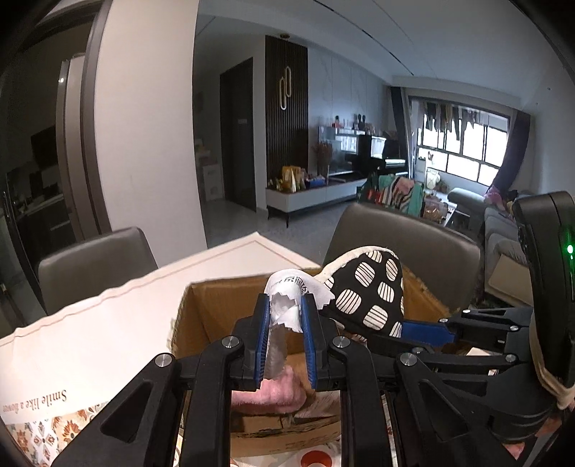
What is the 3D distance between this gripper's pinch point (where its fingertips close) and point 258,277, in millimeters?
90

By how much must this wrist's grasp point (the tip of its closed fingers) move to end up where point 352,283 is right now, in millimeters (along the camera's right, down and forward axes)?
(46, -8, 13)

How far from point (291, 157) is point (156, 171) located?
74.03 inches

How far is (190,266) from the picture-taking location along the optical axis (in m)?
0.495

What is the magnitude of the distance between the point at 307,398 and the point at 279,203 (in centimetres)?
232.5

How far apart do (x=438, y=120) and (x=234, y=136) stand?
14.258 ft

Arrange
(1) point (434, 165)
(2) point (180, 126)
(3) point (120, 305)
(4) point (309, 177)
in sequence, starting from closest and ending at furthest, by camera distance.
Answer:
(3) point (120, 305) → (2) point (180, 126) → (4) point (309, 177) → (1) point (434, 165)

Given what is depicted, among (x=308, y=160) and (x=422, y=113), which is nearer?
(x=308, y=160)

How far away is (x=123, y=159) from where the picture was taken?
0.889 metres

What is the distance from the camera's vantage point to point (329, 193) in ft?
8.823

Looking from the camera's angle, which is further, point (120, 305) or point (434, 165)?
point (434, 165)

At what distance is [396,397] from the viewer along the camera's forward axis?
57mm

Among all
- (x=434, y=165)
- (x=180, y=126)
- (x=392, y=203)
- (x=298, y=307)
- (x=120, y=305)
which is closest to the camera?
(x=298, y=307)

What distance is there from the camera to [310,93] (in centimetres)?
239.3

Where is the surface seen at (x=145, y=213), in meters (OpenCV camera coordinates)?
(-0.804, -0.179, 1.090)

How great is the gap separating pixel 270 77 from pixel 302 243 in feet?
6.243

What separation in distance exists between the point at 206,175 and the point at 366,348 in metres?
3.559

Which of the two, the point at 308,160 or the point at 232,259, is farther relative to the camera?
the point at 308,160

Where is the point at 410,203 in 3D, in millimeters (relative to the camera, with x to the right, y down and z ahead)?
(736, -238, 1135)

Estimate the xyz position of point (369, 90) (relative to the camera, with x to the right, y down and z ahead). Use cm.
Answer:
(154.8, -279.6, 308.8)

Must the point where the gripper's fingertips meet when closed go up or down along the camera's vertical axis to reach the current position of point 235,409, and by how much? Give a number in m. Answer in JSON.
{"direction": "down", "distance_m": 0.141}

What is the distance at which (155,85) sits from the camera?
819mm

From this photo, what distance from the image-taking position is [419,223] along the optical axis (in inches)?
16.20

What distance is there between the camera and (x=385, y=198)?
47.18 inches

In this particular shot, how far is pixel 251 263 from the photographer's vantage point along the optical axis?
0.514m

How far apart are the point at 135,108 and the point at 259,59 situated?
185.4 cm

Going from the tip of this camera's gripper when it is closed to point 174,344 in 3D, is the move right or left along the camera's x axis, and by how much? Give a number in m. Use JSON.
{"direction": "left", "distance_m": 0.081}
